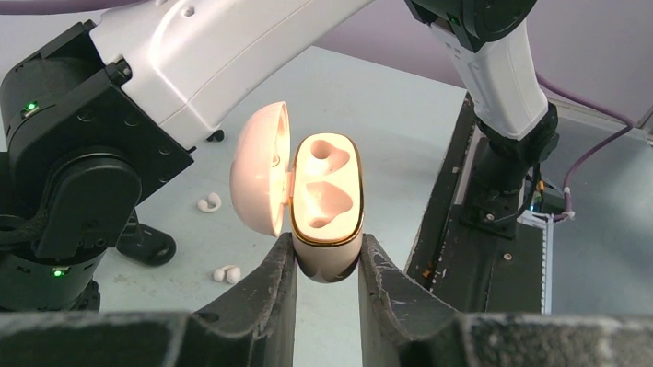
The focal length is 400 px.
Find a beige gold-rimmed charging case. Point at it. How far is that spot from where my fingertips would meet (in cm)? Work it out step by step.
Where the fingertips would meet: pixel (331, 240), depth ≈ 14.9 cm
Beige gold-rimmed charging case: pixel (320, 188), depth ≈ 12.7 cm
Ahead = object depth − fingertip depth = 12.7 − 14.9 = -2.2 cm
Right of the fingertips ≈ -0.3 cm
Down from the fingertips ≈ -1.9 cm
Straight-line distance = √(ahead² + right² + down²) = √((-2.2)² + (-0.3)² + (-1.9)²) = 2.9 cm
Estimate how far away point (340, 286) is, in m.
0.427
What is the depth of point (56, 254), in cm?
18.2
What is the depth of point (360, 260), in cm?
12.1
